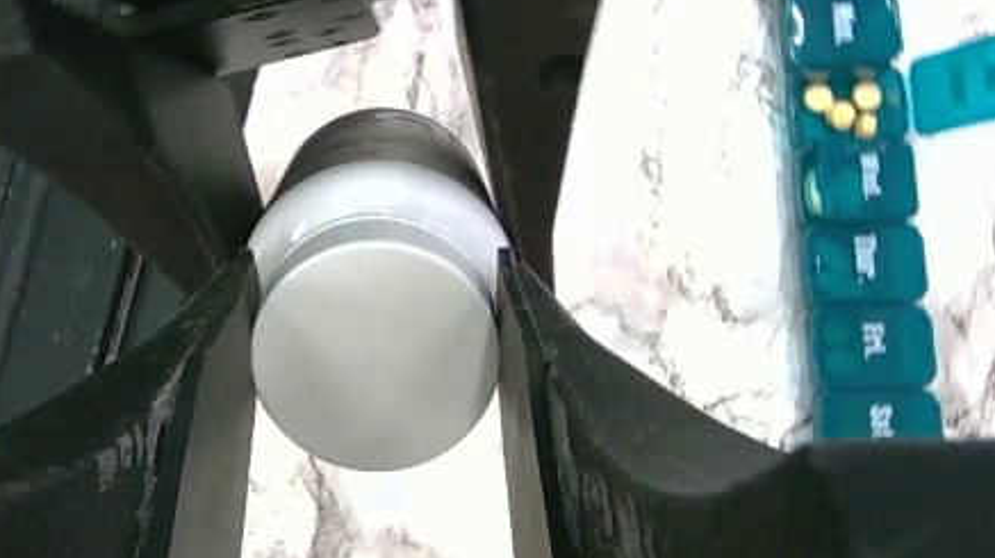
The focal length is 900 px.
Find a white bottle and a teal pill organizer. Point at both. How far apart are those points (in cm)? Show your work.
White bottle: pixel (379, 238), depth: about 13.3 cm
Teal pill organizer: pixel (864, 347), depth: about 30.7 cm
Offset in the image plane: about 16.8 cm
Depth offset = 30.7 - 13.3 = 17.4 cm
Total distance = sqrt(offset in the image plane^2 + depth offset^2) = sqrt(16.8^2 + 17.4^2) = 24.2 cm
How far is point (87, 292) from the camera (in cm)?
37.7
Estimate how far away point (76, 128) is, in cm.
12.9
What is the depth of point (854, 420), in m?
0.30
